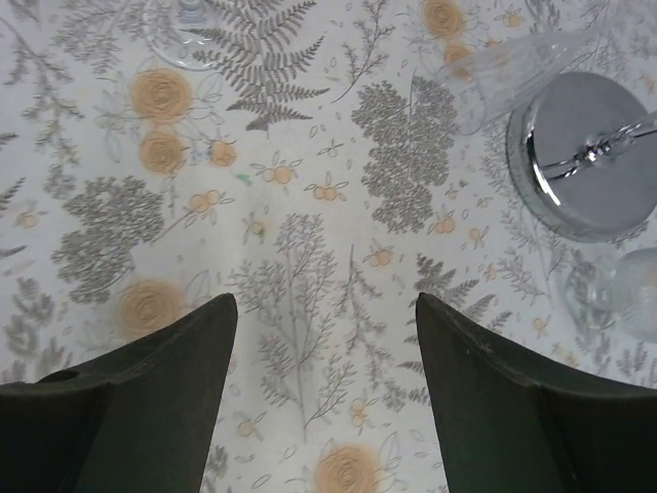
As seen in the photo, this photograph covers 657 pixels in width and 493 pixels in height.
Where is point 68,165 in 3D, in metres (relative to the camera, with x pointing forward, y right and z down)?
(0.256, -0.167, -0.055)

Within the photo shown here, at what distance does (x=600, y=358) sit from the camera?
1.079ft

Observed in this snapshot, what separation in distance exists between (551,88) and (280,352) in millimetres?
307

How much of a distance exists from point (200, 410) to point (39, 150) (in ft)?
0.762

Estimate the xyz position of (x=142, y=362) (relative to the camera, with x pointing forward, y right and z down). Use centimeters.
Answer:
(8.4, -3.9, 2.3)

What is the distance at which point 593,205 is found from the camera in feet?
1.058

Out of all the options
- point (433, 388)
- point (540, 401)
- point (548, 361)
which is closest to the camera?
point (540, 401)

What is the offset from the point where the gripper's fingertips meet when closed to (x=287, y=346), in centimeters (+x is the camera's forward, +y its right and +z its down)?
(12.3, -2.6, 4.5)

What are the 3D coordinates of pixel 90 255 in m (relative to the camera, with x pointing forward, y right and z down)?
(0.252, -0.150, 0.003)

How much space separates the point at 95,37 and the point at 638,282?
399 millimetres

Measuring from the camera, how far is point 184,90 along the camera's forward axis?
27.9cm

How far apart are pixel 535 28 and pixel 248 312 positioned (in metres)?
0.351

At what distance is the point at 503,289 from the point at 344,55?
0.722 feet

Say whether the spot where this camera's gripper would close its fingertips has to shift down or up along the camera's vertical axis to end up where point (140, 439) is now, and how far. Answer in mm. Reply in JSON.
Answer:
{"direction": "down", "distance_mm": 17}

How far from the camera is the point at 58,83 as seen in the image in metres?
0.261

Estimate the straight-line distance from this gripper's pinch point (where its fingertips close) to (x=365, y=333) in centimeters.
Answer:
14.5

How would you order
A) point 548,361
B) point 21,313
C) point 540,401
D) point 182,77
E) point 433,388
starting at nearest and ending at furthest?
point 540,401 < point 548,361 < point 433,388 < point 21,313 < point 182,77

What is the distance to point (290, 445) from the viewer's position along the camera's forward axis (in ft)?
0.868

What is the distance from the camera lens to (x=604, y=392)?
0.061 m

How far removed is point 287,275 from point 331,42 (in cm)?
18.3

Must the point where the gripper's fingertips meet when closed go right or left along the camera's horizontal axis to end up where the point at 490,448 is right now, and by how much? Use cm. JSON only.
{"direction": "right", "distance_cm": 3.5}

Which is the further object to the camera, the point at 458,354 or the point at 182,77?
the point at 182,77

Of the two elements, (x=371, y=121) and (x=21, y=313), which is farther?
(x=371, y=121)

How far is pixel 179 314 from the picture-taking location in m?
0.260

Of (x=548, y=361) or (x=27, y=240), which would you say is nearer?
(x=548, y=361)

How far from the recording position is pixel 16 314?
0.783 ft

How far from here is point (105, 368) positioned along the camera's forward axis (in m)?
0.080
